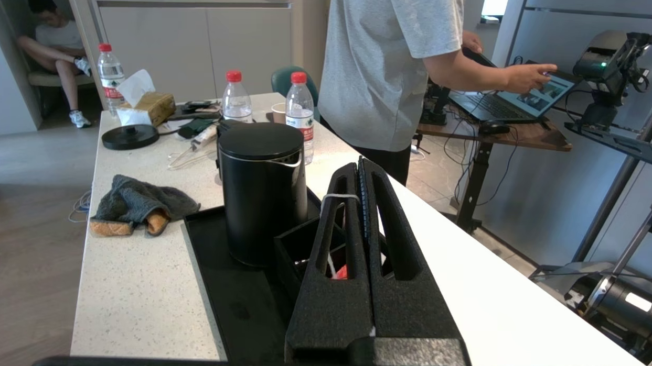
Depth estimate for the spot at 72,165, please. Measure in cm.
260.8 cm
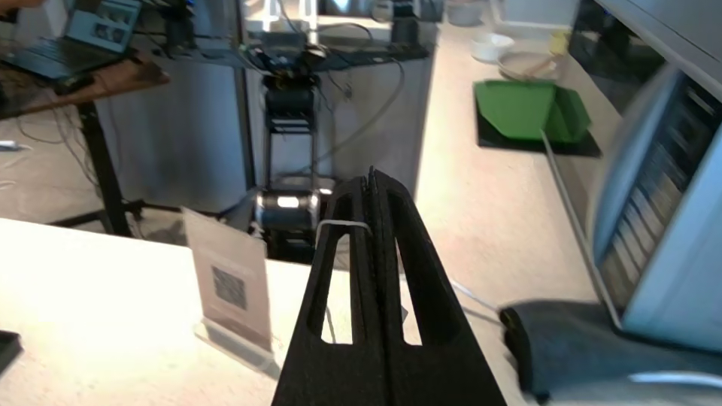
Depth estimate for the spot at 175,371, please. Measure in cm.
48.8 cm
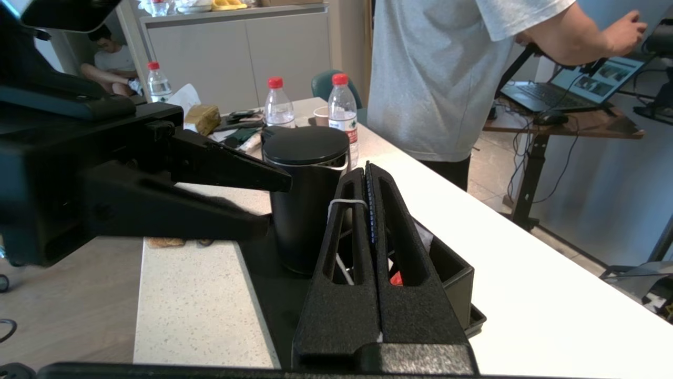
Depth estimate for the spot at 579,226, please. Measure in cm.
146.8 cm
